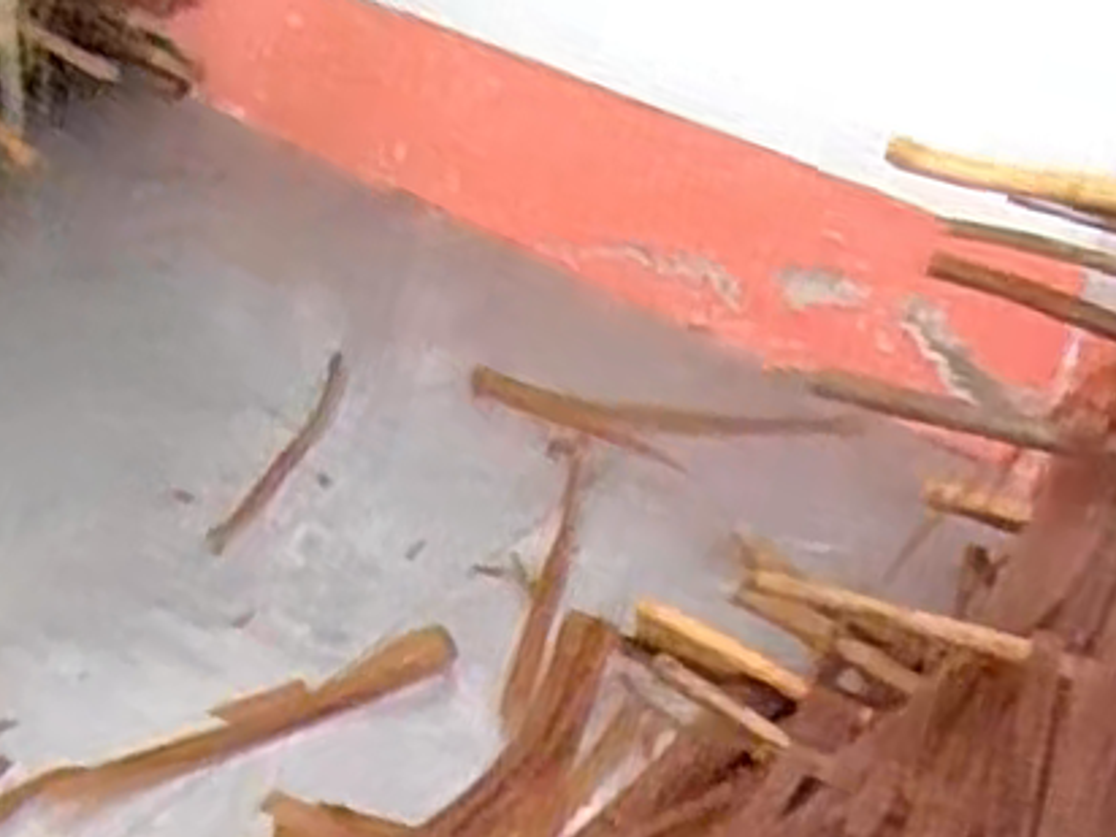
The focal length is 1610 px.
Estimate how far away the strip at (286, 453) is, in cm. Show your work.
Endpoints: (347, 365), (216, 553)
True size ≈ 17.3 cm
Apparent size = sqrt((347 - 216)^2 + (553 - 365)^2) = 229 px
Depth = focal length * true size / apparent size = 1610 * 17.3 / 229 = 121.6 cm
